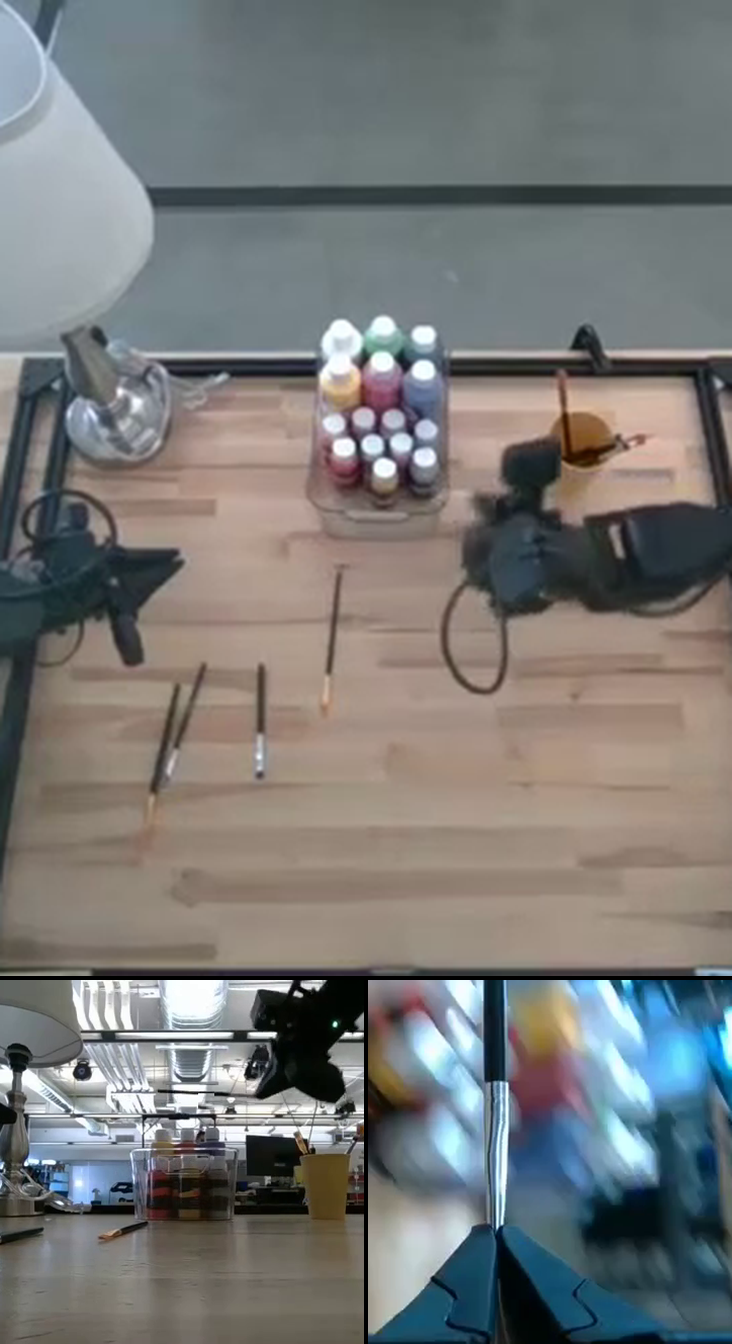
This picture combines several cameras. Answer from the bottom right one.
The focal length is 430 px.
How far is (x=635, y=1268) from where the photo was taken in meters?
2.859

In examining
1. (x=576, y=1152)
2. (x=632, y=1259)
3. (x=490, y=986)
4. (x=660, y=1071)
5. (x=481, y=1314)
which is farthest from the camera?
(x=660, y=1071)

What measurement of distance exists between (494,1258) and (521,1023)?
0.242 m

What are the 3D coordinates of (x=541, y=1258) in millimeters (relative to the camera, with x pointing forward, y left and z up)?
(86, 2, -19)

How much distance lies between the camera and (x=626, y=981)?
345.2 centimetres

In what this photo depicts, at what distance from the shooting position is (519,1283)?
0.082 meters

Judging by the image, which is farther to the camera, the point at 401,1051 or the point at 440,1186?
the point at 440,1186

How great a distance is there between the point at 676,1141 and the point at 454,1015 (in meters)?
2.761

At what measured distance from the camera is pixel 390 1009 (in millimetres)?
253

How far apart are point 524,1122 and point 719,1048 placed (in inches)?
131.54

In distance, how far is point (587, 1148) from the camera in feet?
0.907

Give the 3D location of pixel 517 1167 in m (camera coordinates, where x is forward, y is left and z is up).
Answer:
(0.275, 0.021, -0.004)

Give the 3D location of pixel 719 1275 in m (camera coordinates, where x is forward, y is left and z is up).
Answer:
(2.808, -1.003, -0.689)

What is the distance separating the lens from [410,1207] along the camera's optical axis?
324 mm

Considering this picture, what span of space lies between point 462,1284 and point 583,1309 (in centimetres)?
2.0

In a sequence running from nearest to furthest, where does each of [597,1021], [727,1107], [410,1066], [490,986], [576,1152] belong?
[490,986], [410,1066], [576,1152], [597,1021], [727,1107]

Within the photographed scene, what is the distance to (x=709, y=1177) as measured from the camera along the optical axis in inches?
113.15

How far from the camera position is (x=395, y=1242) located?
305 millimetres

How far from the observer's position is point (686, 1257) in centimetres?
282.3

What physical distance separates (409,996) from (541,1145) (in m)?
0.125

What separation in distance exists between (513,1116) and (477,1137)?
0.049m

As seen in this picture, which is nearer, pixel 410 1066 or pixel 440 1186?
pixel 410 1066

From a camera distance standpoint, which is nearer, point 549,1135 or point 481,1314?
point 481,1314
